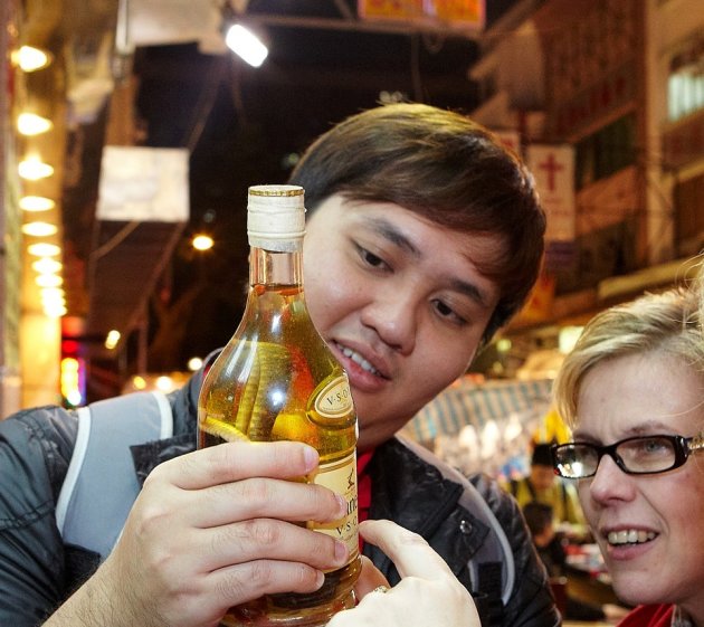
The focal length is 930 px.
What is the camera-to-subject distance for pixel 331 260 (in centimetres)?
232

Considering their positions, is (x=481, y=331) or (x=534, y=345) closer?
(x=481, y=331)

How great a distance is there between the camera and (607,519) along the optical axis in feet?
8.96

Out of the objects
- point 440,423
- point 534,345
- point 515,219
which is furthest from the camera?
point 534,345

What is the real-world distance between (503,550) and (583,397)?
2.05ft

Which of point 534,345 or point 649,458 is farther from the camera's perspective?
point 534,345

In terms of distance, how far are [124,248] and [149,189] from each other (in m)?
1.40

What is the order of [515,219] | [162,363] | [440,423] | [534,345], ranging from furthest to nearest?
1. [162,363]
2. [534,345]
3. [440,423]
4. [515,219]

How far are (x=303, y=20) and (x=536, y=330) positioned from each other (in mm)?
14049

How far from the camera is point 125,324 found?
20.2 m

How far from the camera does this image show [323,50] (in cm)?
3469

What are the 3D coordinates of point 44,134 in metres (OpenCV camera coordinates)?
(-2.12, -1.23, 6.43)

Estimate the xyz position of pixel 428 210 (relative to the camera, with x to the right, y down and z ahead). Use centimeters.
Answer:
(20, -26, 238)

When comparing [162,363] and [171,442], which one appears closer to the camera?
[171,442]

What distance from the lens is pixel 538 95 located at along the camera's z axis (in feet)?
70.4

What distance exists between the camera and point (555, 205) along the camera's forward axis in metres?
13.5

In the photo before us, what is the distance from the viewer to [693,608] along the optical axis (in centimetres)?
279

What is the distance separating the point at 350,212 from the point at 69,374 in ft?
63.4

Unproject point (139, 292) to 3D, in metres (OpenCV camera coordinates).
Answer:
(-3.52, -0.35, 15.42)

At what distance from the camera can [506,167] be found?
8.36 ft

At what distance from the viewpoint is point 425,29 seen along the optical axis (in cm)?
1067

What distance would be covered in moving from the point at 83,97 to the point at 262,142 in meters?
20.9

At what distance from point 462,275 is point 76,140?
15.9 ft
